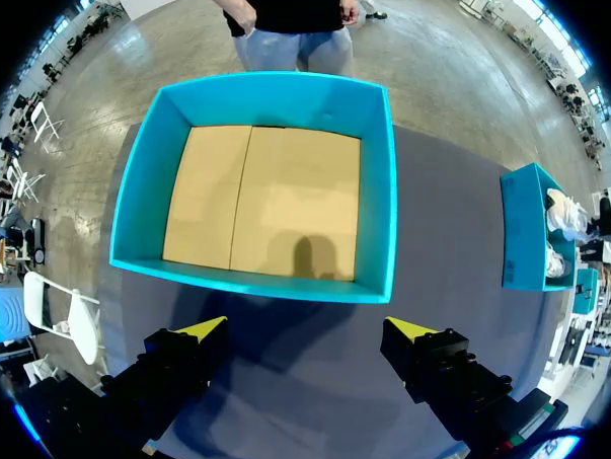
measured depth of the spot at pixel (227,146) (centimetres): 37.1
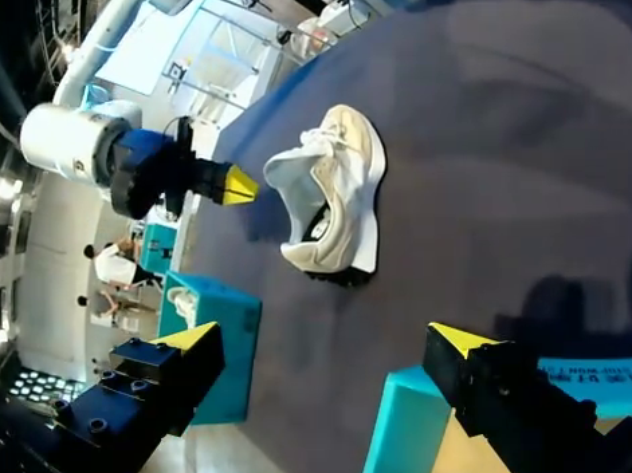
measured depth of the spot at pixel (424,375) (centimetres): 16.8
